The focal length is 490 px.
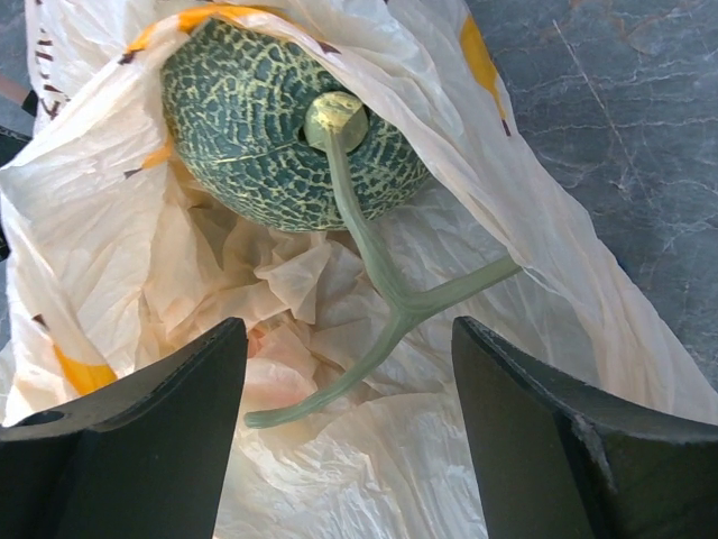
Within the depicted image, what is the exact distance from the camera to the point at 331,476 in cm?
19.8

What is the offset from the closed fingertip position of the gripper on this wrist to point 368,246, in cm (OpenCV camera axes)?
(0.6, -2.5, 0.3)

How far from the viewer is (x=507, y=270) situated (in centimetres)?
14.9

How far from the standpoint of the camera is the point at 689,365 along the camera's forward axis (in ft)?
0.55

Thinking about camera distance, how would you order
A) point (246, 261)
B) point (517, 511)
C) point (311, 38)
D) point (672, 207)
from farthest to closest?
point (246, 261)
point (672, 207)
point (311, 38)
point (517, 511)

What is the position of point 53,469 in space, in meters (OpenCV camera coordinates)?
(-0.034, 0.022, 0.053)

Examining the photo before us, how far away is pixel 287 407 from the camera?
0.22 m

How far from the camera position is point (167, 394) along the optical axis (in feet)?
0.28

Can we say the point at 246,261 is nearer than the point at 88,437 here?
No

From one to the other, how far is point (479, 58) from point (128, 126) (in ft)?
0.38

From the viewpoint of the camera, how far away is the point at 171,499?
0.09 meters

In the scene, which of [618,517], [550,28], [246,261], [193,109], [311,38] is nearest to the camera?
[618,517]

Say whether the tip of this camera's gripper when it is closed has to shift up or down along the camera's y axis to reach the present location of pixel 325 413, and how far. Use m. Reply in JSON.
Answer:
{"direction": "down", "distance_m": 0.047}

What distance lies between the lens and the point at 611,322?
5.70 inches

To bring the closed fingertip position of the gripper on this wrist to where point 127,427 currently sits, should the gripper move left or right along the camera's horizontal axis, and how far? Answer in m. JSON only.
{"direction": "left", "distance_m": 0.031}

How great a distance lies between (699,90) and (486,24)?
3.73 inches

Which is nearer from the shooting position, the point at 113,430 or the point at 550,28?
the point at 113,430

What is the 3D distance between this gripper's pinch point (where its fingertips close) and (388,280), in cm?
1.9

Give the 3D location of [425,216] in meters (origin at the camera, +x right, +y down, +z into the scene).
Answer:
(0.032, -0.026, 0.234)

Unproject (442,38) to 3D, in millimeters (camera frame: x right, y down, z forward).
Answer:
(24, -67, 142)

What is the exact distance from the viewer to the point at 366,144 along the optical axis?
16.1 cm

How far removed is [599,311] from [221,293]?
172mm

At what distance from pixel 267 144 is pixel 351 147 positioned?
2.7 centimetres

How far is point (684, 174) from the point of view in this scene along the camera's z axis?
191mm

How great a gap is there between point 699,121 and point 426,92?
0.417 feet

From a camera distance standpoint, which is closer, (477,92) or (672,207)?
(477,92)

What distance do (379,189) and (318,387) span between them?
10.3cm
